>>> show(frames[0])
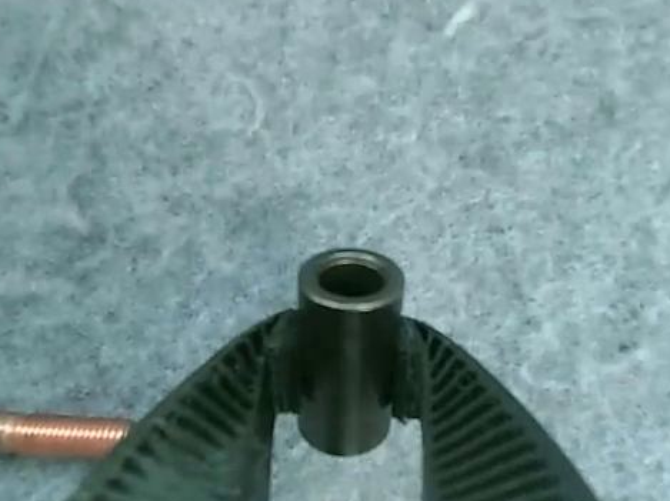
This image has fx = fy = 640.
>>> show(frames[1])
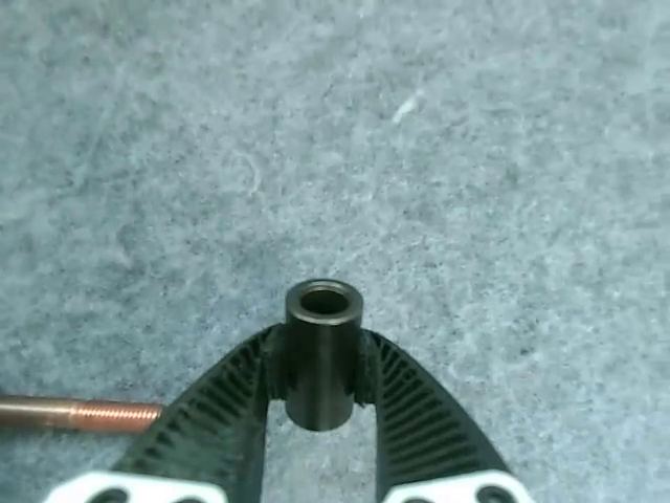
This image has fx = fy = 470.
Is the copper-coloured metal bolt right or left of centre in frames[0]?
Left

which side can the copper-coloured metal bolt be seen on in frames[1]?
Left

